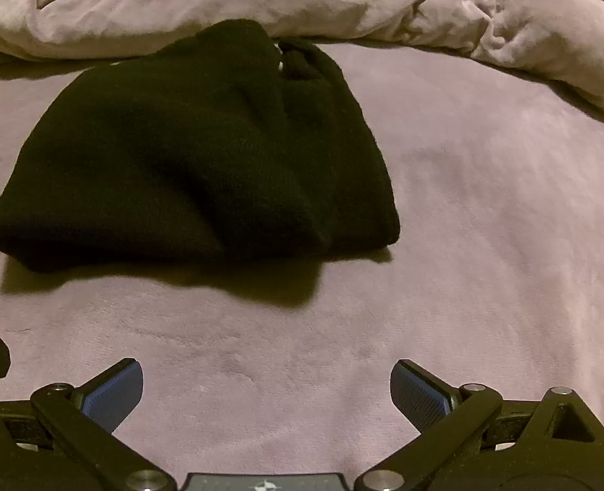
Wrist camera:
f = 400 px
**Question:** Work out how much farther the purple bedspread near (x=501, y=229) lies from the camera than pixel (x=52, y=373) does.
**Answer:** That's about 11.6 centimeters.

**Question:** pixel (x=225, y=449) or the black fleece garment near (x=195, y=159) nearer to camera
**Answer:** Pixel (x=225, y=449) is nearer.

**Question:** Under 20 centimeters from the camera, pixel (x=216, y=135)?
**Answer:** No.

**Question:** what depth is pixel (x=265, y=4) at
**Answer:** About 50.7 centimeters.

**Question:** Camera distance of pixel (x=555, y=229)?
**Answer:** I'd estimate 33.1 centimeters.

